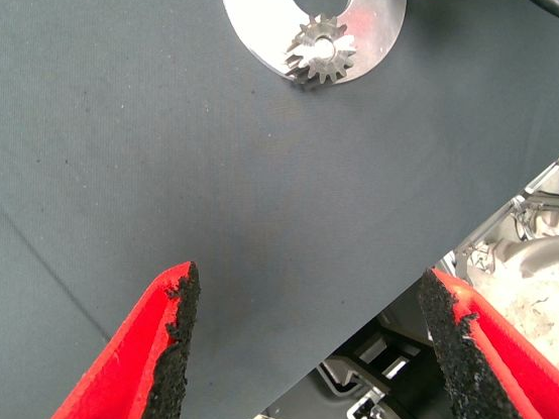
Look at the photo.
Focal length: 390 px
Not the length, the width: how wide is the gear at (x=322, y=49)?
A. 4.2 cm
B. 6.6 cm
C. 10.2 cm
A
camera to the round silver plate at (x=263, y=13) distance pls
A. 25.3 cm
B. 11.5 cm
A
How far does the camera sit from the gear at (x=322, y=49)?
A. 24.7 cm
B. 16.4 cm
A
